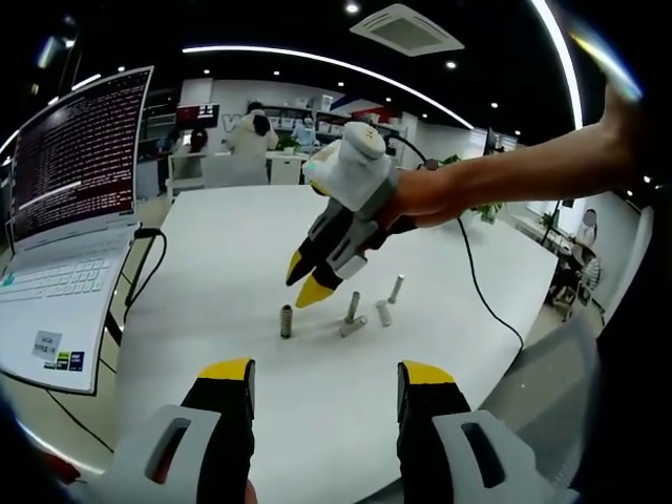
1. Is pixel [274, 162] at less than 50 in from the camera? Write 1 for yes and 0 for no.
0
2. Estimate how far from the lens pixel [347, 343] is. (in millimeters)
312 mm
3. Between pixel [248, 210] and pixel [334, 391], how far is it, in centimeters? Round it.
67 cm
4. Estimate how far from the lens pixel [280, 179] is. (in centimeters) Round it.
284 cm
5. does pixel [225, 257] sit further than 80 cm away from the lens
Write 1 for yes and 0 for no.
0
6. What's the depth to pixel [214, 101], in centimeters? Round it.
401 cm
